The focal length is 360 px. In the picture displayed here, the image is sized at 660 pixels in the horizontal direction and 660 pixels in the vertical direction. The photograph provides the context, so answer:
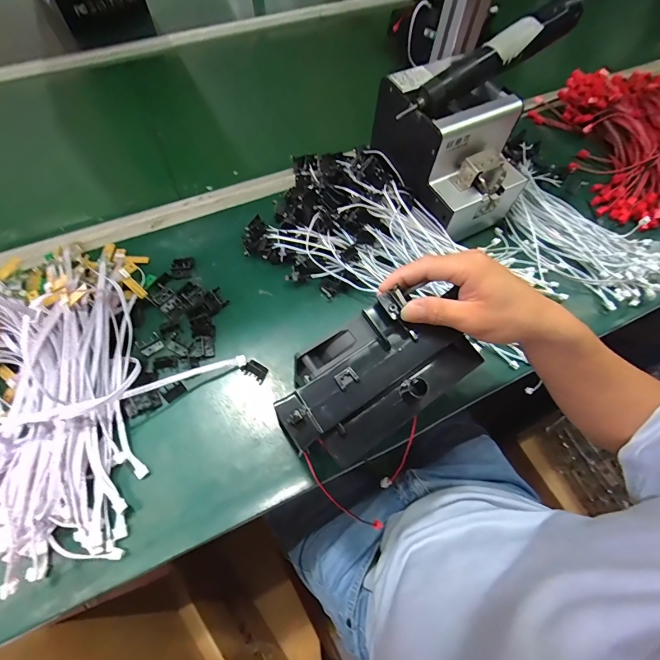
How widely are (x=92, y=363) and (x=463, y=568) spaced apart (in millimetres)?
439

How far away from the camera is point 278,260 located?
1.575 feet

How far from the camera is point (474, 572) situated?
0.353 metres

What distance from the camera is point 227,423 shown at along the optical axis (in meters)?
0.400

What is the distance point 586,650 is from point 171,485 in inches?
13.75

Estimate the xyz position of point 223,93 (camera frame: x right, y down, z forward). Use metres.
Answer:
(-0.283, -0.630, 0.965)

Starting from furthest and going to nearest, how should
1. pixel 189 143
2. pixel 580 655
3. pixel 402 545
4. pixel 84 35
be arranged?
pixel 84 35
pixel 189 143
pixel 402 545
pixel 580 655

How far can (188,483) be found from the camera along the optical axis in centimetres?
37.5

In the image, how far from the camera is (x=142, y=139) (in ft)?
1.985

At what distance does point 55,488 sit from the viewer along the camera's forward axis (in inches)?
13.09

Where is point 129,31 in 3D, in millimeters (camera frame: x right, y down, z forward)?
(-442, -660, 798)

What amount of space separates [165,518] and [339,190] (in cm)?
43.6

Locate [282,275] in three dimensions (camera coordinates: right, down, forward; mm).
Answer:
(-63, -72, 474)

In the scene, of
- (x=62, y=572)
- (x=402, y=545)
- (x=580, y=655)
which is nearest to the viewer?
(x=580, y=655)

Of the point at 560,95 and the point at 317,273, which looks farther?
the point at 560,95

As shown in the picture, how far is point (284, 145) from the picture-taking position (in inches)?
39.60

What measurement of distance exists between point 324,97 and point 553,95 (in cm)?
49.8

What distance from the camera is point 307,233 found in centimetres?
47.6

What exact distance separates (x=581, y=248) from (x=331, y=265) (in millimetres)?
343

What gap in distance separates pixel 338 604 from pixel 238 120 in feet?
3.634

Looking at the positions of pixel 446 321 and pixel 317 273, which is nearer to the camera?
pixel 446 321

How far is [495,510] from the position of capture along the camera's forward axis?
419 millimetres

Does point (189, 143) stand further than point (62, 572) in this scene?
Yes
